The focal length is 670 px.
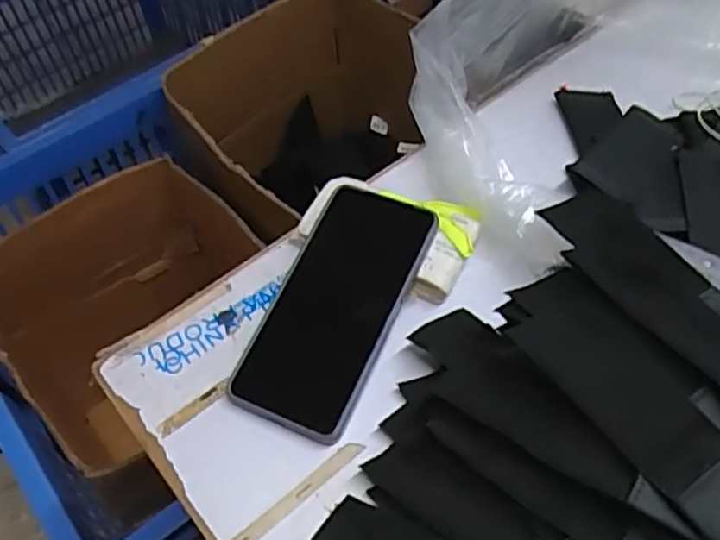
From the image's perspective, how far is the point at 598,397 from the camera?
32.0 centimetres

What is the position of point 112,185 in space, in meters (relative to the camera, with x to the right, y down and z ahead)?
(-0.357, -0.121, 0.971)

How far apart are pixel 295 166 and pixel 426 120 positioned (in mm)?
717

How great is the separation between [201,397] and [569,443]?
0.219m

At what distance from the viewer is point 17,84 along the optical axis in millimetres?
1552

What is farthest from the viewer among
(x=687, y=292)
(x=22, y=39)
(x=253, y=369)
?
(x=22, y=39)

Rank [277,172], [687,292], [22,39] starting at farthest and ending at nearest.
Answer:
[22,39] > [277,172] > [687,292]

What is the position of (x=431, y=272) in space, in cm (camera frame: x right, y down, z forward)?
(4.7, 0.1, 44.4)

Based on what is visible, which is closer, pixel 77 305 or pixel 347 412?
pixel 347 412

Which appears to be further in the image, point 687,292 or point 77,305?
point 77,305

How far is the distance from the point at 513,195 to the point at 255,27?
2.430 ft

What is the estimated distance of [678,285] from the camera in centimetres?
36.2

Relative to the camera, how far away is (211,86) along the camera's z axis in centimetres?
112.6

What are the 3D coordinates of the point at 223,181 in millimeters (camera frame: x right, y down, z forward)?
(-185, -120, 910)

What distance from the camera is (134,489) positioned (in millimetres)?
752

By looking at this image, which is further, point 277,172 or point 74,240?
point 277,172

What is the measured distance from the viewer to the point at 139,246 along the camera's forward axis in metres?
1.080

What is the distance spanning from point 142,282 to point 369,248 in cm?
77.4

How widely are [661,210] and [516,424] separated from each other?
0.213 meters

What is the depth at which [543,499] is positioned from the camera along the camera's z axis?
0.335 metres

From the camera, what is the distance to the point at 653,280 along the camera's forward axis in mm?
363

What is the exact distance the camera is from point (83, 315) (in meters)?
1.075

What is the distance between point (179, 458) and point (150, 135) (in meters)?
0.745
